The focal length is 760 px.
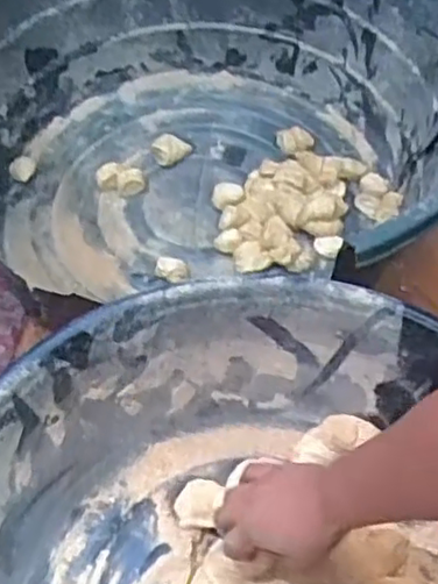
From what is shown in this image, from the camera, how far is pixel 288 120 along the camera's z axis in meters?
1.099

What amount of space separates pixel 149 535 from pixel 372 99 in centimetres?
64.3

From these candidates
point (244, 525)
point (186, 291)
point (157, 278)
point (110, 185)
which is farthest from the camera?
point (110, 185)

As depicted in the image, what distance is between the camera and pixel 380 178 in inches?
39.57

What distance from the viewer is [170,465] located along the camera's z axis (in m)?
0.777

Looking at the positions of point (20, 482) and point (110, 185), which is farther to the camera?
point (110, 185)

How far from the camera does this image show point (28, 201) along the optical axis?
1016mm

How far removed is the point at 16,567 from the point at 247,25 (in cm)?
78.3

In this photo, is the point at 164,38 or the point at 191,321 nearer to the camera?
the point at 191,321

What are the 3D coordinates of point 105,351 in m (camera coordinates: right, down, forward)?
(-0.105, 0.057, 0.708)

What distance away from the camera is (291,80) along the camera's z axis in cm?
112.6

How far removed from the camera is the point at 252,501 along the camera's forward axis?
0.629m

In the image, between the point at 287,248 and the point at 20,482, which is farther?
the point at 287,248

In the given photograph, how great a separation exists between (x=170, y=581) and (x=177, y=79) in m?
0.740

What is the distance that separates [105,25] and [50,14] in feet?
0.285

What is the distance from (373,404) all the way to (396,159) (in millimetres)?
380

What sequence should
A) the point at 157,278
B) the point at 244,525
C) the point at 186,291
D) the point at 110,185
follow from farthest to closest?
the point at 110,185, the point at 157,278, the point at 186,291, the point at 244,525

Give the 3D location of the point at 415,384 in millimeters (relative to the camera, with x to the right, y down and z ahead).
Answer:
(191, 91, 727)

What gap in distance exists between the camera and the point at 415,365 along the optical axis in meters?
0.716

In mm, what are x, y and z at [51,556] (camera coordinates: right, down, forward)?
(-159, 253, 716)

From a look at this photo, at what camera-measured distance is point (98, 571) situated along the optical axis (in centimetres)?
70.5

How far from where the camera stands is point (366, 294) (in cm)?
70.4

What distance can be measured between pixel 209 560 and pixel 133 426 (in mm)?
157
